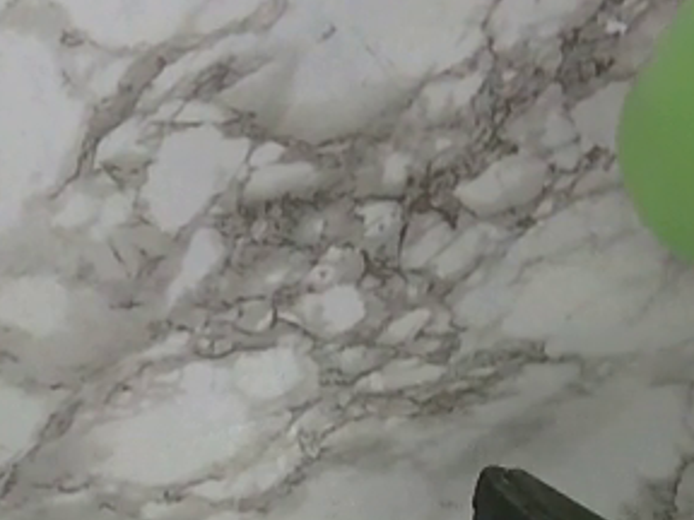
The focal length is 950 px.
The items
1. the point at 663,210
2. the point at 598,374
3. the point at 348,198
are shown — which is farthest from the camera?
the point at 348,198

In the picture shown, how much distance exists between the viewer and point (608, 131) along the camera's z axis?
43.3cm

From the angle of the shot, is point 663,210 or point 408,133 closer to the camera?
point 663,210

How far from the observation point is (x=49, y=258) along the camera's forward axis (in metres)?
0.461

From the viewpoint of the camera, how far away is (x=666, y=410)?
1.352 feet

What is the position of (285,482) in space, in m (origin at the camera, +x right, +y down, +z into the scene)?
(-0.028, 0.103, 0.429)

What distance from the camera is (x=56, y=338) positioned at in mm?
455

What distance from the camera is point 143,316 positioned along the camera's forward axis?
45.0 cm

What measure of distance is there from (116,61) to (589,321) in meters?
0.257

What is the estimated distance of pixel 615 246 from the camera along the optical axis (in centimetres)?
42.5

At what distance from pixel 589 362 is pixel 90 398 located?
9.15 inches

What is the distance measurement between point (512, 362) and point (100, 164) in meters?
0.219

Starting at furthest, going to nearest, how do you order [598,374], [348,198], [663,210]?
[348,198] → [598,374] → [663,210]

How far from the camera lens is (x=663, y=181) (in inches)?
9.92

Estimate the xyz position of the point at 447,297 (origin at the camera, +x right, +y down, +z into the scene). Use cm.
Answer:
(4.4, 1.8, 43.2)

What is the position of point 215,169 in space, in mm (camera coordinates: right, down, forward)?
(-63, -42, 456)

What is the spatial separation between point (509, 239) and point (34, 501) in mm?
258

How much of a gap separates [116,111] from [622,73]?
0.235 metres

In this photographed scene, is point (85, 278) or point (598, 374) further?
point (85, 278)

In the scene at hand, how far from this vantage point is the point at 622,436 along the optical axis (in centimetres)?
41.2

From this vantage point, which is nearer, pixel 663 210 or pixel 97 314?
pixel 663 210

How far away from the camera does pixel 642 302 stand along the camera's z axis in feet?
1.379

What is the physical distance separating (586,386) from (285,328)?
0.136m
